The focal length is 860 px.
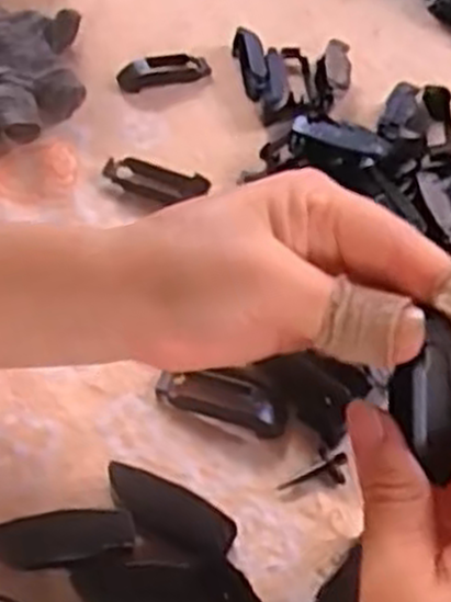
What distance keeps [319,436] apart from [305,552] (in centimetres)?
5.0

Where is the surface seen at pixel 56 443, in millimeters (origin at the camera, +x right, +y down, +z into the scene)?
(-71, 59, 362)

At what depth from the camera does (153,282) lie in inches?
10.53

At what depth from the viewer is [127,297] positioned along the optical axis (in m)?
0.276

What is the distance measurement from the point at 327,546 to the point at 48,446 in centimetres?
11.8

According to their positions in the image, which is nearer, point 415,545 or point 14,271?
point 415,545

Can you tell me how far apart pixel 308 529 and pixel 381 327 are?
0.128 m

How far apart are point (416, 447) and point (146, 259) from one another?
0.328 ft

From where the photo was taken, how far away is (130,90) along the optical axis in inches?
19.10

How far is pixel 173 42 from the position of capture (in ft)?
1.656

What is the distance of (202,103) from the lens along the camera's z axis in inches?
19.34

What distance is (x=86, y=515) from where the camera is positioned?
0.329 m

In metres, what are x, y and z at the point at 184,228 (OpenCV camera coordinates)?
(-0.013, -0.023, 0.269)

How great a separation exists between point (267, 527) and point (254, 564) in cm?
1.5

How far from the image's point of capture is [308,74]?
0.518 metres

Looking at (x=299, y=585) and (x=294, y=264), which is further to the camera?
(x=299, y=585)

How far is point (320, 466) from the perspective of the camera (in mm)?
370

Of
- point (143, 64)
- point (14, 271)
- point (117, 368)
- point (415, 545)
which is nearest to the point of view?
point (415, 545)

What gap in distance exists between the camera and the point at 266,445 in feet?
1.229

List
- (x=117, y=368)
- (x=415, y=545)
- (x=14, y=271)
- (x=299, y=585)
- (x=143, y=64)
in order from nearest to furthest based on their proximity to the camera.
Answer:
(x=415, y=545), (x=14, y=271), (x=299, y=585), (x=117, y=368), (x=143, y=64)

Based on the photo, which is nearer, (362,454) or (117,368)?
(362,454)

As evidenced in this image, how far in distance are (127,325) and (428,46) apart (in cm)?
34.8

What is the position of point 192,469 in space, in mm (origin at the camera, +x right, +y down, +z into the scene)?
(-14, 69, 365)
